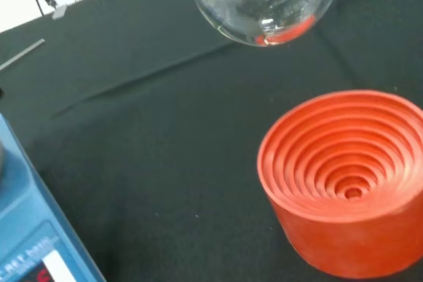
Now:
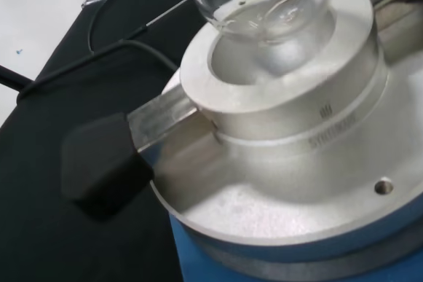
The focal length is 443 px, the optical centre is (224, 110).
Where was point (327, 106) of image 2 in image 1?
out of view
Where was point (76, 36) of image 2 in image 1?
out of view
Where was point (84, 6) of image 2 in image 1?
out of view
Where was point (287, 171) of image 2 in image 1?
out of view
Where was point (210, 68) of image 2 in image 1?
out of view
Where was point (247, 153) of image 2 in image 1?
out of view
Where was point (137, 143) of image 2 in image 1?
out of view
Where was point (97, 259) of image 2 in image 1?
out of view
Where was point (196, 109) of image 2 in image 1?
out of view
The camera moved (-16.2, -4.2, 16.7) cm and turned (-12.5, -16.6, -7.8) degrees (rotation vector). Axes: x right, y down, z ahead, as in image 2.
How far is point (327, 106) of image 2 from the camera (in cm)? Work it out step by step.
Same point in image 1: out of view, so can't triangulate
Depth by eye ≈ 15.1 cm
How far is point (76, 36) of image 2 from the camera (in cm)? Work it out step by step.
Same point in image 1: out of view, so can't triangulate
Depth by eye ≈ 55.3 cm
